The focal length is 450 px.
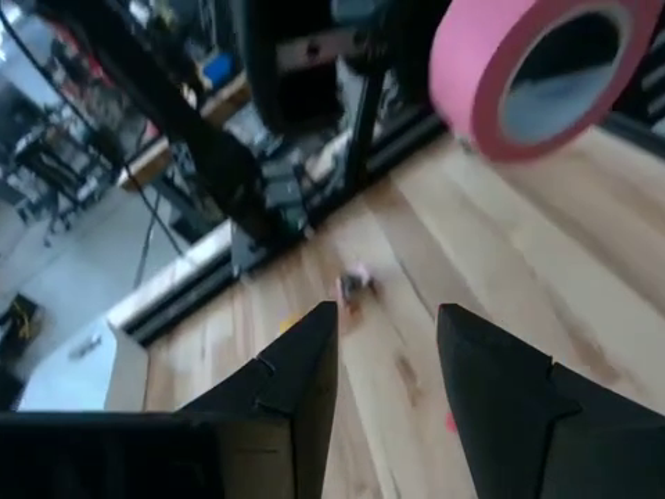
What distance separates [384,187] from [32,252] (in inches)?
210.63

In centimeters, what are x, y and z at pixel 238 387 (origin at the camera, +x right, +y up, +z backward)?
(-1.4, -2.0, -6.6)

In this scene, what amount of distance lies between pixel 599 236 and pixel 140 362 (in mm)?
563

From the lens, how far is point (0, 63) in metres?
4.454

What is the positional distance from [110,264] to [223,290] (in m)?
3.592

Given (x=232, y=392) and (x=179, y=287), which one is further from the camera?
(x=179, y=287)

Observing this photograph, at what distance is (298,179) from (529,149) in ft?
1.726

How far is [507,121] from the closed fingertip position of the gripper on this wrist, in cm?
7.2

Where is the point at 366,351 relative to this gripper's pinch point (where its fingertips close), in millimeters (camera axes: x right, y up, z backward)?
(17, -73, -299)

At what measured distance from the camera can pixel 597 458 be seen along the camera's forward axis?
0.159 ft

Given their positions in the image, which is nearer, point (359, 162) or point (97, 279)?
point (359, 162)

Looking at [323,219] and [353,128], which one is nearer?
[353,128]

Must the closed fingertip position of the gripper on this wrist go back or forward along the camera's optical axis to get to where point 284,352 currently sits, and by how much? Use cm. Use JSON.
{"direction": "back", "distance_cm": 3.1}

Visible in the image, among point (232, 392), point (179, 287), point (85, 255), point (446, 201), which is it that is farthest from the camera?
point (85, 255)

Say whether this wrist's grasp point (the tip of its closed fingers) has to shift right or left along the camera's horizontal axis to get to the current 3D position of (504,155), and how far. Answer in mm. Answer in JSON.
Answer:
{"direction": "right", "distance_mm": 39}

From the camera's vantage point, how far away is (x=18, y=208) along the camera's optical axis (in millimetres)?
4960

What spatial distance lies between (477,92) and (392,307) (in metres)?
0.321

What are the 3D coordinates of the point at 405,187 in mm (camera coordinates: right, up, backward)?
(88, 74, -538)

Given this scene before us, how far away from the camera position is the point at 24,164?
4.745 m

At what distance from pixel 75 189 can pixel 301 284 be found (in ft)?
17.807

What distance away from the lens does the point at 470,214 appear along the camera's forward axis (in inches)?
17.40

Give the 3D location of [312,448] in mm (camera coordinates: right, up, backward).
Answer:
(-3, -32, -72)

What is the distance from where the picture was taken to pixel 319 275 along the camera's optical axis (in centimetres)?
52.7

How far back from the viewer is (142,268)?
335.6 centimetres

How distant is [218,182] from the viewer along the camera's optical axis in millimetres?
528

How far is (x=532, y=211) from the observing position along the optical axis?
396 mm

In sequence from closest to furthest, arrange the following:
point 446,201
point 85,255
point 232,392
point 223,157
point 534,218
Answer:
point 232,392 < point 534,218 < point 446,201 < point 223,157 < point 85,255
